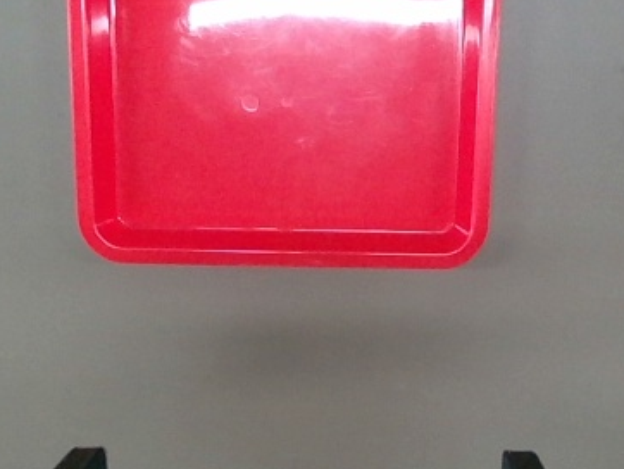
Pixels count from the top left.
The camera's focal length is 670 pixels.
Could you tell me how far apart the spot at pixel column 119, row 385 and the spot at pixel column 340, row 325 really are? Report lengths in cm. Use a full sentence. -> The actual distance between the spot at pixel column 119, row 385 and the spot at pixel column 340, row 325 is close to 20.2cm.
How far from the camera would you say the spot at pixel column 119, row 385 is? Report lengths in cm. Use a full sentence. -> Looking through the camera, the spot at pixel column 119, row 385 is about 60.2cm away.
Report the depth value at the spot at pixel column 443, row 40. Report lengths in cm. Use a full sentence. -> Along the camera's viewing axis, the spot at pixel column 443, row 40 is 53.0cm out.
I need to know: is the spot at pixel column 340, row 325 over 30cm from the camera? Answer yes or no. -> Yes.
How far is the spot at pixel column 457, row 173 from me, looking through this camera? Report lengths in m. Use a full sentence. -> From where the picture was taken, the spot at pixel column 457, row 173 is about 0.548m away.
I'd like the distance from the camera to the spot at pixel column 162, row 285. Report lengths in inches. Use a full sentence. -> The camera sees the spot at pixel column 162, row 285 at a depth of 22.9in.
